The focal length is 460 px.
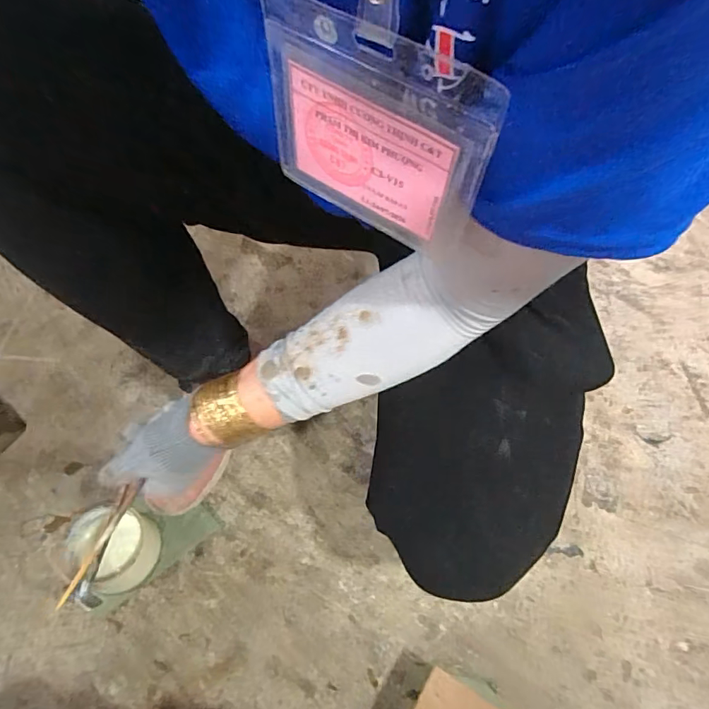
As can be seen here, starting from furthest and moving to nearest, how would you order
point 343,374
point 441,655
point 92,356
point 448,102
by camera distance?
point 92,356 > point 441,655 > point 343,374 > point 448,102

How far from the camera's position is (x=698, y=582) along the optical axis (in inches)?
19.65

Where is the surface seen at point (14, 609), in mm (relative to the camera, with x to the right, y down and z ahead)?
(-361, 273, 489)

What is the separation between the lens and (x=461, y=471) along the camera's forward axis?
1.091ft

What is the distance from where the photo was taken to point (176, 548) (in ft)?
1.719

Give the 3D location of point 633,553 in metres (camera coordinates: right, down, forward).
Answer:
(0.335, 0.240, 0.520)

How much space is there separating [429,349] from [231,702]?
1.356 ft

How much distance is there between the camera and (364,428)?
0.609 m

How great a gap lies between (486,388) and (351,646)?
0.328 m

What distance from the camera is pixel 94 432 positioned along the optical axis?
0.612 meters

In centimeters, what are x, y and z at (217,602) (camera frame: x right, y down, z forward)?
(-15.0, 27.2, 49.3)

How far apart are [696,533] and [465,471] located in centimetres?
41.5

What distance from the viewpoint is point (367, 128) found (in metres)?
0.190

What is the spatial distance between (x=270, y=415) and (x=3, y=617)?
41.8 cm

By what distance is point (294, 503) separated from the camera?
55.2cm

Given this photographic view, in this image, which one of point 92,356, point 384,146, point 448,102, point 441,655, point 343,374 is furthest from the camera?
point 92,356

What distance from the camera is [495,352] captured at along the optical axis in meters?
0.338

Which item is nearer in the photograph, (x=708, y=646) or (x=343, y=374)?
(x=343, y=374)

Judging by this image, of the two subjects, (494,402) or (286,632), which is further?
(286,632)

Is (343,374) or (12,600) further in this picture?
(12,600)

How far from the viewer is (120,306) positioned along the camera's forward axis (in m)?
0.427

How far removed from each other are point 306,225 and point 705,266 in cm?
70.9

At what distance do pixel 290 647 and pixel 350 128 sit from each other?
48.9 cm
